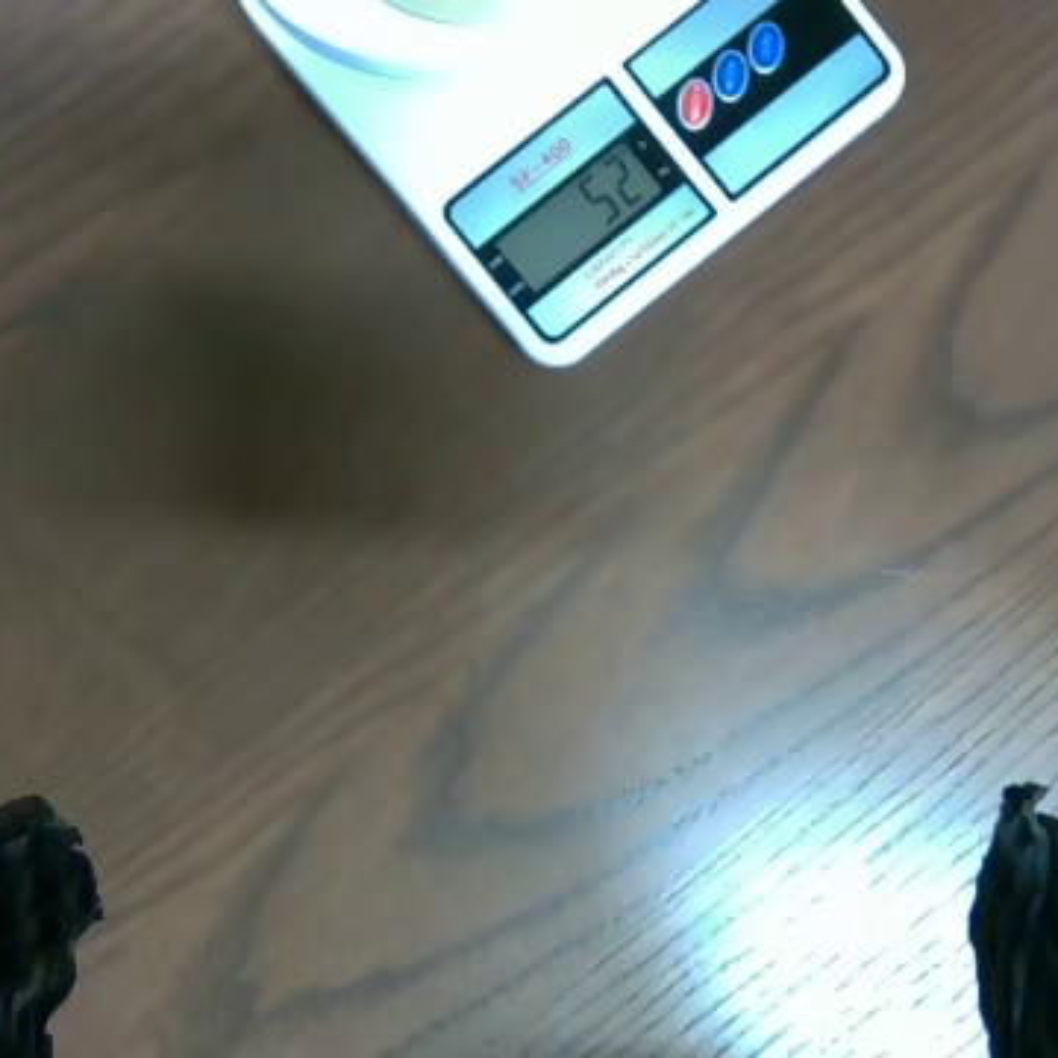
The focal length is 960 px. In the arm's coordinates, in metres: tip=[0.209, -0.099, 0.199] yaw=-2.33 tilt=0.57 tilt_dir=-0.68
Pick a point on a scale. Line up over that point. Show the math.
Scale: at (583, 130)
Where the gripper would land: (563, 714)
Offset right in the image ≈ 0.005 m
Offset up in the image ≈ 0.181 m
Image right, in the arm's axes = (cos(yaw), sin(yaw)) = (cos(-2.33), sin(-2.33)) = (-0.688, -0.725)
Image up, in the arm's axes = (-sin(yaw), cos(yaw)) = (0.725, -0.688)
Move = offset right × image right + offset up × image up = 0.005 × (-0.688, -0.725) + 0.181 × (0.725, -0.688) = (0.128, -0.128) m
New position = tip + move = (0.209, -0.099) + (0.128, -0.128) = (0.337, -0.227) m
Length of the move = √(0.128² + (-0.128)²) = 0.181 m
Lined up to begin with (within 0.02 m)? 0.181 ≥ 0.02, so no
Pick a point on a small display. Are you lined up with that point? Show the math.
Small display: at (609, 192)
Where the gripper would land: (563, 714)
Offset right in the image ≈ 0.013 m
Offset up in the image ≈ 0.162 m
Image right, in the arm's axes = (cos(yaw), sin(yaw)) = (cos(-2.33), sin(-2.33)) = (-0.688, -0.725)
Image up, in the arm's axes = (-sin(yaw), cos(yaw)) = (0.725, -0.688)
Move = offset right × image right + offset up × image up = 0.013 × (-0.688, -0.725) + 0.162 × (0.725, -0.688) = (0.109, -0.121) m
New position = tip + move = (0.209, -0.099) + (0.109, -0.121) = (0.318, -0.220) m
Length of the move = √(0.109² + (-0.121)²) = 0.163 m
Lined up (within 0.02 m)? 0.163 ≥ 0.02, so no
